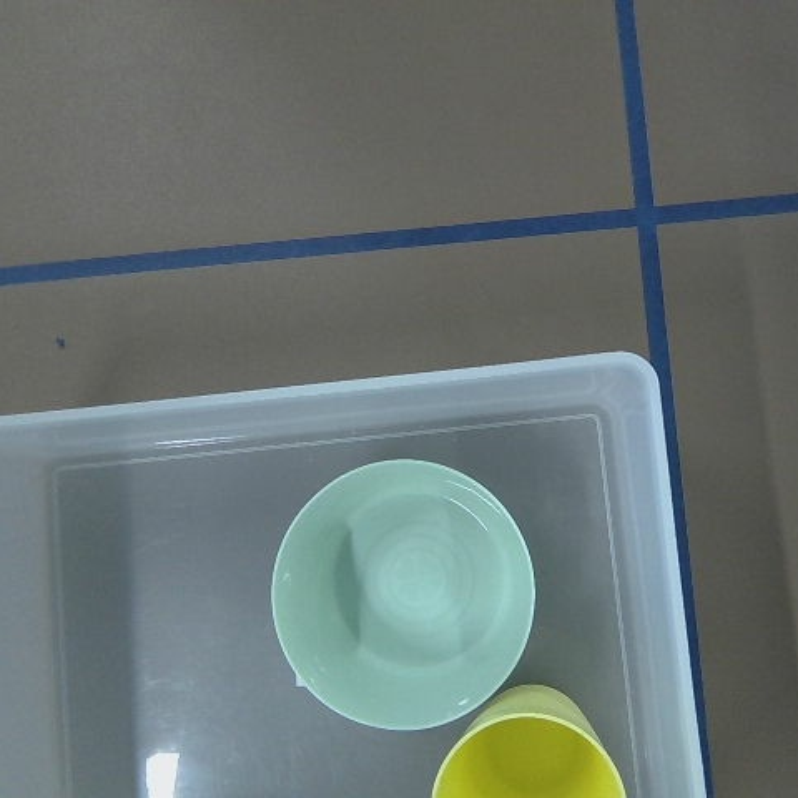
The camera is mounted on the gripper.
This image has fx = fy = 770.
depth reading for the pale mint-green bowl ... 39 centimetres.
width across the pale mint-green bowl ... 12 centimetres.
